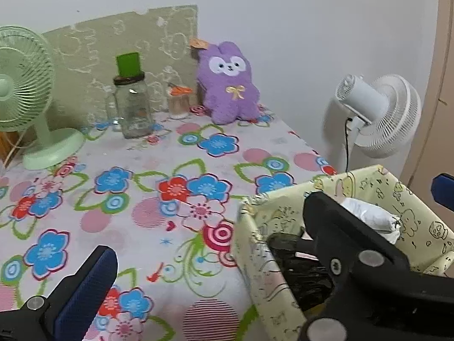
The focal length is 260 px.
[request] Reply with right or left: which side of the white fan at x=381, y=115 is the green lid on in the image?
[reply] left
[request] left or right: which way does the box at x=263, y=284 go to reach the white fan at x=381, y=115?
[reply] right
[request] Where the green desk fan at x=9, y=90 currently is, that's where the box at x=263, y=284 should go; what's the move in the camera's left/right, up/down and forward/back directions? Give it in cm.
[reply] left by 41.7, up by 23.9 and forward by 14.2
[request] quick depth q: does the box at x=263, y=284 need to go farther from the cam or closer to the cam to get to the green lid?
[reply] farther
[request] I need the green desk fan at x=9, y=90 at the plush. Do I move it left or right in the picture?
[reply] right
[request] which direction in depth does the green desk fan at x=9, y=90 travel to get to the small orange-topped jar: farther from the camera or closer to it?
[reply] farther
